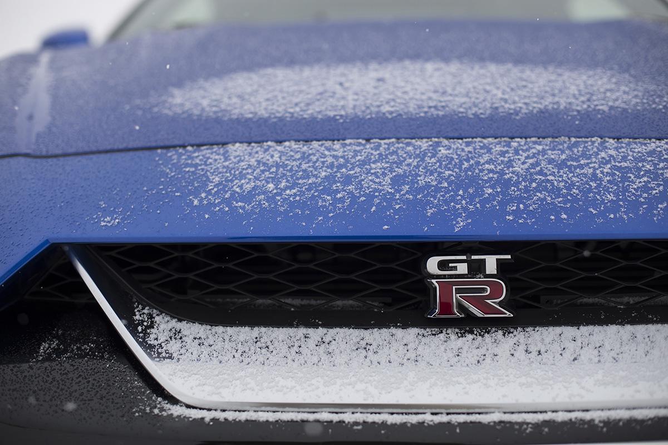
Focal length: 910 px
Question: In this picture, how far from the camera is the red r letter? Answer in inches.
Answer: 40.3

